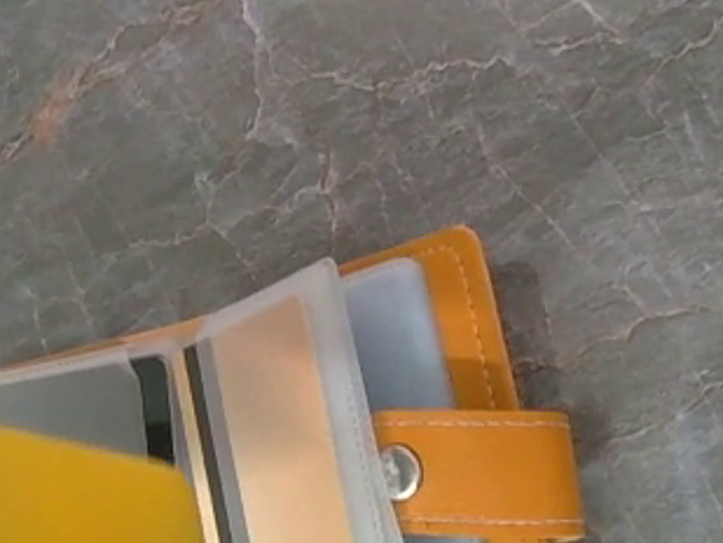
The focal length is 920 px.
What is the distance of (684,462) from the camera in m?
0.18

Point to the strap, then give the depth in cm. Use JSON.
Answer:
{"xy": [494, 478], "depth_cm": 15.6}

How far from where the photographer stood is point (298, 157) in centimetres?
22.1

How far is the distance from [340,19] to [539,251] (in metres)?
0.08

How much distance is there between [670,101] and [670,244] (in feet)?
0.10

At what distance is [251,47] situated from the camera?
231 millimetres

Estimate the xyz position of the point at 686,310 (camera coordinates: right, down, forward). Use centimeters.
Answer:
(6.6, 0.8, 18.1)

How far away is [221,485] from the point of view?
0.651 feet

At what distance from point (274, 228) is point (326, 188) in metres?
0.02

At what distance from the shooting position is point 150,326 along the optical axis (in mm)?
231

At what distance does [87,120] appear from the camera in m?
0.25

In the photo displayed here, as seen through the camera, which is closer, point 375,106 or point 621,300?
point 621,300

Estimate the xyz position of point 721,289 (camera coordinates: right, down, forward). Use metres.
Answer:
(0.073, 0.004, 0.179)

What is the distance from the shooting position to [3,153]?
0.844 ft

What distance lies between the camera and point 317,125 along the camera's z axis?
221mm

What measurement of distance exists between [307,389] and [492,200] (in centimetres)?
6.0

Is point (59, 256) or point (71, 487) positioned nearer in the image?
point (71, 487)

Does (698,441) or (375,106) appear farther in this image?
(375,106)
